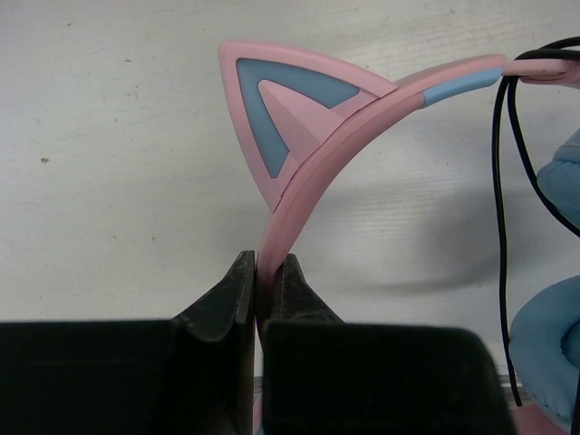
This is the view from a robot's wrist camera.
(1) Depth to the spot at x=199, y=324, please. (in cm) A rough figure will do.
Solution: Approximately 7 centimetres.
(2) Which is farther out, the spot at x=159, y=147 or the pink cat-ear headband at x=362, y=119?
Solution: I'd go with the spot at x=159, y=147.
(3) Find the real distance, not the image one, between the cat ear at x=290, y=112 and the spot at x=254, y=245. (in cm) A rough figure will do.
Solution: Somewhere around 18 centimetres.
